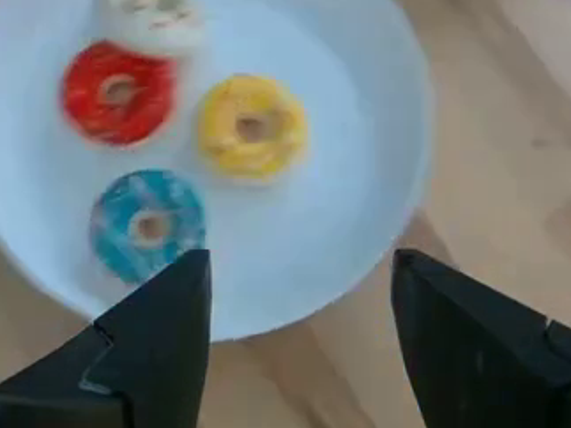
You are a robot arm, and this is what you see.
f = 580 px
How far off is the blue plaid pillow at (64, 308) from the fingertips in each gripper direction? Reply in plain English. I can't find the blue plaid pillow in this picture.
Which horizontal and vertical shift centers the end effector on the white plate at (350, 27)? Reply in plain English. Centering the claw on the white plate at (350, 27) means moving it 32 mm right and 30 mm up.
